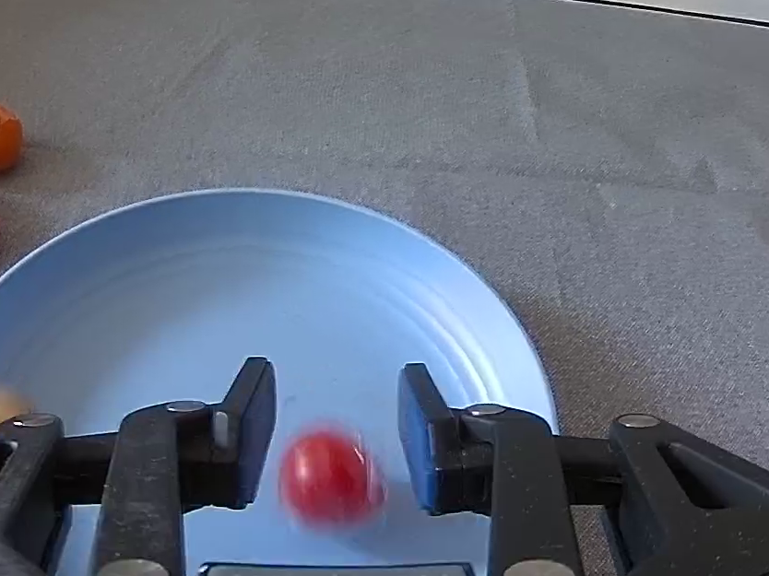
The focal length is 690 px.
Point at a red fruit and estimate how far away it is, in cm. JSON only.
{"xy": [331, 485], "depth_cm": 17.1}
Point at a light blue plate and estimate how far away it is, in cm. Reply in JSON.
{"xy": [141, 306], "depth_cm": 24.7}
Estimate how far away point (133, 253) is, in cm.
25.3
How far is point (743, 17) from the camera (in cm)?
45.8
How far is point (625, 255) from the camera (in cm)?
28.1
